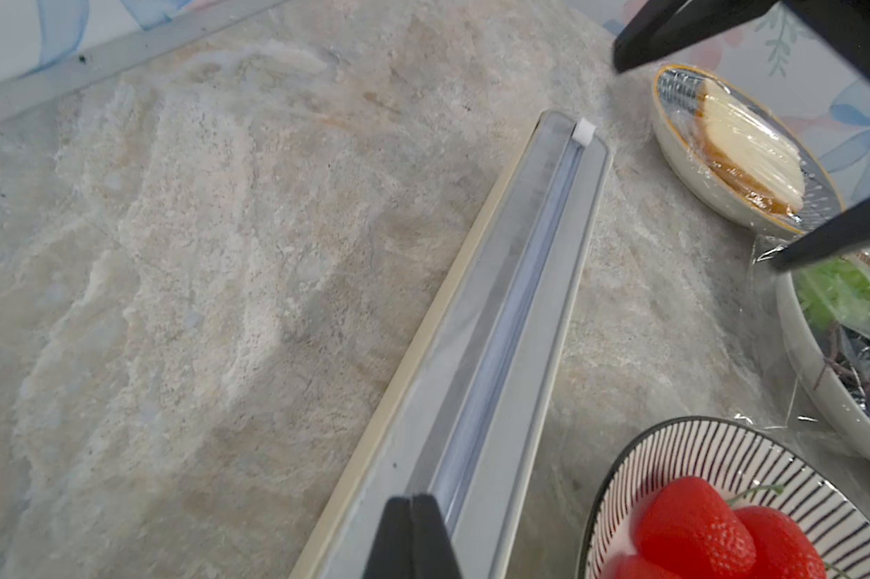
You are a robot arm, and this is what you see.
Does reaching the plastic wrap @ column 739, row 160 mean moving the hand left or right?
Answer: right
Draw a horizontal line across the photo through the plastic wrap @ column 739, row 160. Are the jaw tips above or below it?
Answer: below
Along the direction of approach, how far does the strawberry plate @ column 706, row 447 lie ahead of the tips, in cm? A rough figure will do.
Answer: 10
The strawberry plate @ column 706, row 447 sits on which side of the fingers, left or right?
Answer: right
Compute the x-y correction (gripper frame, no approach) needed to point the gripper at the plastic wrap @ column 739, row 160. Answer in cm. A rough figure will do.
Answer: right 27, then down 3
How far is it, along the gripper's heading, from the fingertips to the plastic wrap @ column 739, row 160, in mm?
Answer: 319
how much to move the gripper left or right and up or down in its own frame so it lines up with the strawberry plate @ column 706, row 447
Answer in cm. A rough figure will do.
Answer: right 14, then down 10
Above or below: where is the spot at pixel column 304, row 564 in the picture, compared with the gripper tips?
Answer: below
